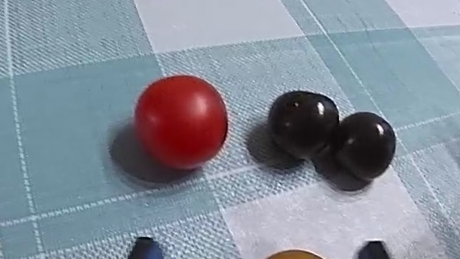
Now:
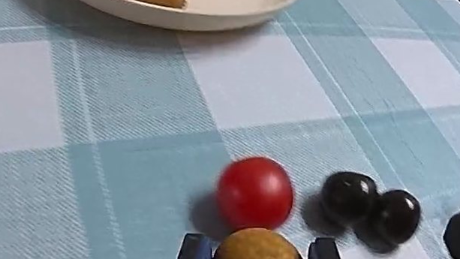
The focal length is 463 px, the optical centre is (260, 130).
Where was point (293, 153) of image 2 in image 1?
[243, 76]
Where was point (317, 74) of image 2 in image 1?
out of view
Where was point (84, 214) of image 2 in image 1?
out of view
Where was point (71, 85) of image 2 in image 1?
out of view
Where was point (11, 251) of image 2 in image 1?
out of view
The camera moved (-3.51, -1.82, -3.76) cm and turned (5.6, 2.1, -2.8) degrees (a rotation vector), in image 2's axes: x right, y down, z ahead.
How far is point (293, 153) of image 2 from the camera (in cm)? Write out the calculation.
In image 1: (243, 76)
Lens distortion: small
With the camera's turn undone = (243, 76) rotated by (-5.6, -2.1, 2.8) degrees = (228, 120)
Disparity in x = 228 - 293 = -65 px
Pixels from centre = 228 - 260 = -32 px
Depth = (focal length · move right - pixels from centre · move ahead) / disparity = (463 · (-3.51) - (-32) · (-3.76)) / (-65) = (-1625.13 - 120.32) / (-65) = -1745.45 / (-65) = 26.9 cm
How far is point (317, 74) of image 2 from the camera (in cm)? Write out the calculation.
In image 1: out of view, so can't triangulate
Depth by eye ≈ 32.8 cm
